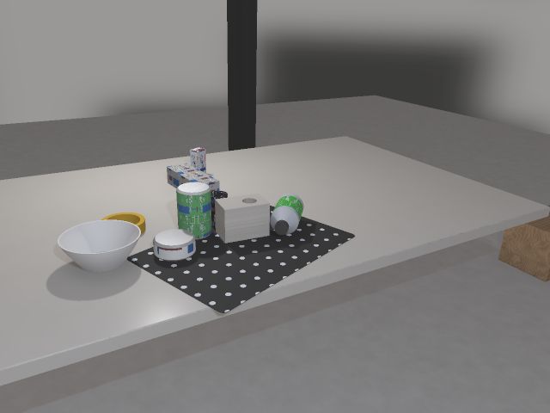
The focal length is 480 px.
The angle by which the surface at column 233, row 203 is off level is 0°.
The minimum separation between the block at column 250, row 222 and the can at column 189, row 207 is 1 centimeter.
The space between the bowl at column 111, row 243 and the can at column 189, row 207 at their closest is 10 centimeters.
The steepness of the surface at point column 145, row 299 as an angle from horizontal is 0°.
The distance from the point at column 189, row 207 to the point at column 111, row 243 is 17 centimeters.
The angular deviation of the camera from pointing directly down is 68°.
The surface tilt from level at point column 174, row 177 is 89°.
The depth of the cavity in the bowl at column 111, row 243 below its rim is 5 centimeters.
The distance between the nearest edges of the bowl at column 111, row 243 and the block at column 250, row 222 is 17 centimeters.
